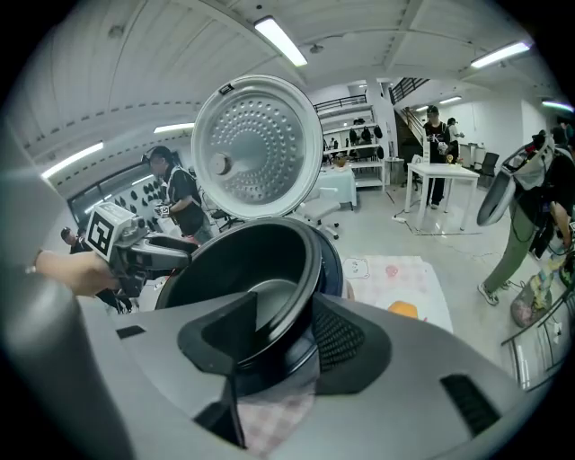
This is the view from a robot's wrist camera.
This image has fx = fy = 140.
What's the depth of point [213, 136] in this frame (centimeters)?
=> 22.6 cm.
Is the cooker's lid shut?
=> No, it's standing open.
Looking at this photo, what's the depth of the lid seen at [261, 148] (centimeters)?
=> 22.3 cm.
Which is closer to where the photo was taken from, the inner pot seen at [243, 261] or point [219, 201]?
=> The inner pot seen at [243, 261].
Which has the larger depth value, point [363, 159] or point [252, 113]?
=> Point [363, 159].
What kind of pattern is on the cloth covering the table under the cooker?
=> The cloth has a pale pink and white checked pattern.
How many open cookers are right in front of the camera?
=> There is one open cooker in front of the camera.
